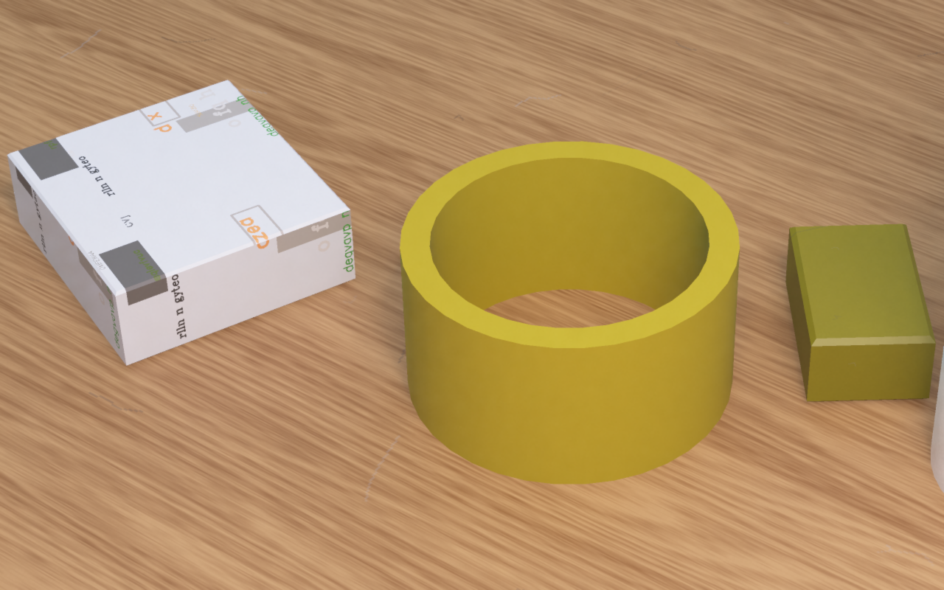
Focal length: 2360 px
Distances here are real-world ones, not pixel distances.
How far apart, point to point, are the spot at pixel x=176, y=571 and the spot at pixel x=591, y=108? Reply in plain English.
Roughly 23.8 cm in a straight line.

How far apart, point to point, are the box located at x=181, y=220 and the block located at x=859, y=313? Reply in plain English.
Roughly 19.7 cm in a straight line.

How far apart, point to point, are the spot at pixel x=647, y=248 and the spot at pixel x=592, y=442? Reply in plain English.
Roughly 7.8 cm in a straight line.

How far apart, point to point, are the spot at pixel x=565, y=426 and the spot at pixel x=600, y=161? Reply in plain English.
Roughly 8.8 cm in a straight line.

